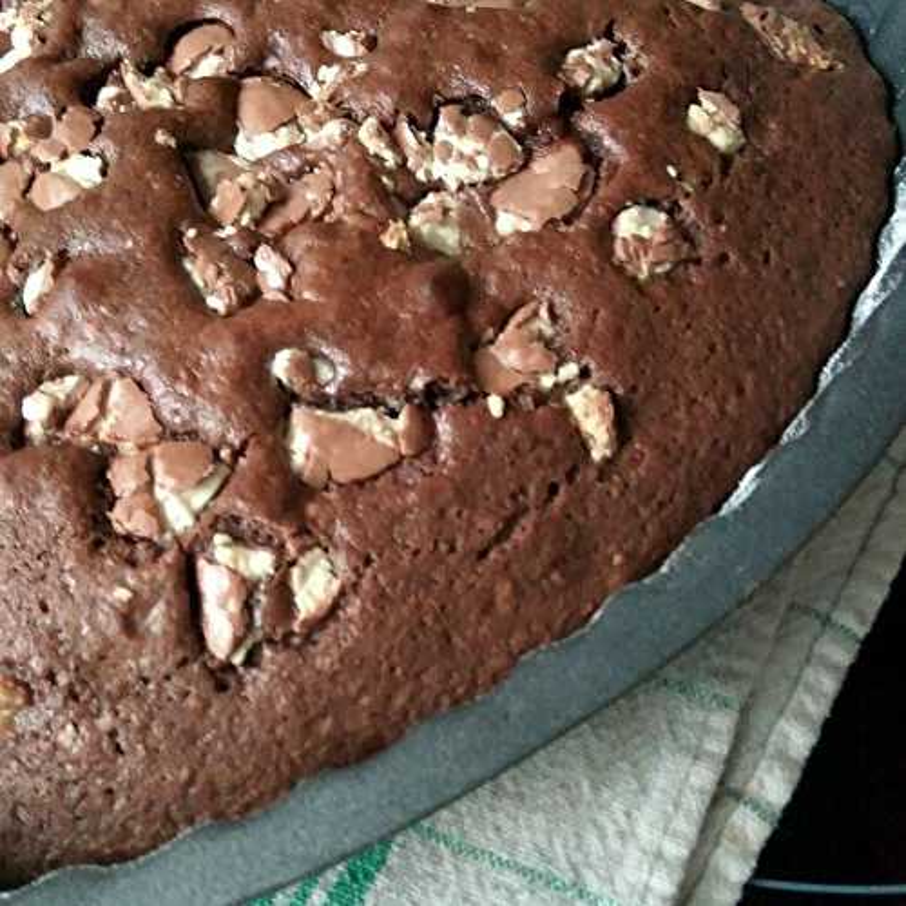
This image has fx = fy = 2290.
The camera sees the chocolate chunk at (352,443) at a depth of 0.43 meters.
